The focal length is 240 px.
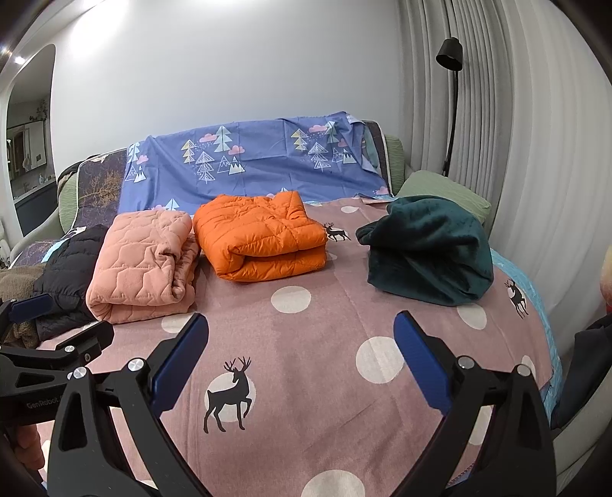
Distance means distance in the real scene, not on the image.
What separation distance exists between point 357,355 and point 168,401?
255 millimetres

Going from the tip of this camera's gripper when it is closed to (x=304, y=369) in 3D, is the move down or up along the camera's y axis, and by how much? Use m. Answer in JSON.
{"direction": "down", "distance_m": 0.111}

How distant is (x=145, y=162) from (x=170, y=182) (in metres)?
0.222

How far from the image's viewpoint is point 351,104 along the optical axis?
1238 mm

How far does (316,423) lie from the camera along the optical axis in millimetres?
201

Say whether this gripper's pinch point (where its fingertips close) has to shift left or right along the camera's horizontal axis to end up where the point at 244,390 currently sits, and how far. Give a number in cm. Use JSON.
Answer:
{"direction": "left", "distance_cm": 7.3}

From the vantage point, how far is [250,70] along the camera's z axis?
1048 millimetres

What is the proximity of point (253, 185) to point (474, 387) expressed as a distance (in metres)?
1.166

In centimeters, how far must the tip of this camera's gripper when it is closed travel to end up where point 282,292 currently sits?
27.2

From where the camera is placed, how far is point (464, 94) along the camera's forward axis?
0.732m

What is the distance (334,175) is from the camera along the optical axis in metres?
1.152

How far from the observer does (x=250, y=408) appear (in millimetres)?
217

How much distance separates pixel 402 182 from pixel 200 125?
122.7 cm

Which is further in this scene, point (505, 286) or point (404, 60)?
point (404, 60)

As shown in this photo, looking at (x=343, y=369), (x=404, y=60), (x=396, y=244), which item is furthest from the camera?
(x=404, y=60)

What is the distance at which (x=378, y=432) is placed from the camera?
0.608 ft

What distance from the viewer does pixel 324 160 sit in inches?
45.19

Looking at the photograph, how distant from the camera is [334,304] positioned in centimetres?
36.5

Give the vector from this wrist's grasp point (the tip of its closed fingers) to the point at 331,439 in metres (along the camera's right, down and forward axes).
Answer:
(0.026, 0.160, 0.055)

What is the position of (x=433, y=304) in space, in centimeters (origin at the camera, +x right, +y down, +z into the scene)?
(21.0, 9.0, 33.7)

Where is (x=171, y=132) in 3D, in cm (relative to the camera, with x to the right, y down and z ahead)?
(-78.6, -68.8, 109.9)

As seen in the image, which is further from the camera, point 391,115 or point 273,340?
point 391,115

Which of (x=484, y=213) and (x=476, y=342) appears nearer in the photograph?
(x=476, y=342)

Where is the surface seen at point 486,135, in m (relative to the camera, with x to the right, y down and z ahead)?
(0.785, -0.493, 0.702)

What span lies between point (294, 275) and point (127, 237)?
0.333 m

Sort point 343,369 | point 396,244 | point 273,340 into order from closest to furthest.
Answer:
point 343,369 → point 273,340 → point 396,244

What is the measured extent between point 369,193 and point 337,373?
3.388 feet
